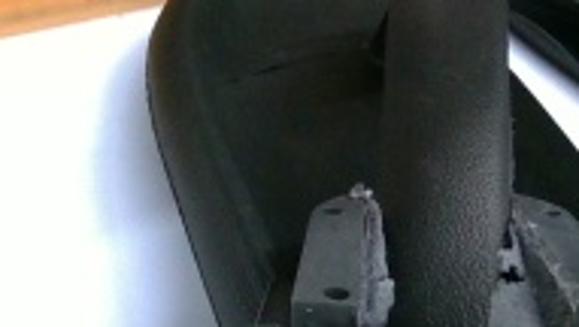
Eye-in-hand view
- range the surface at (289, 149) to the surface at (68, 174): 59 mm
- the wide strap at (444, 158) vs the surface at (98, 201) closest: the wide strap at (444, 158)
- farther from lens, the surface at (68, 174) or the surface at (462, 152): the surface at (68, 174)
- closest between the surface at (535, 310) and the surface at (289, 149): the surface at (535, 310)
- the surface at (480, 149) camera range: 105 mm
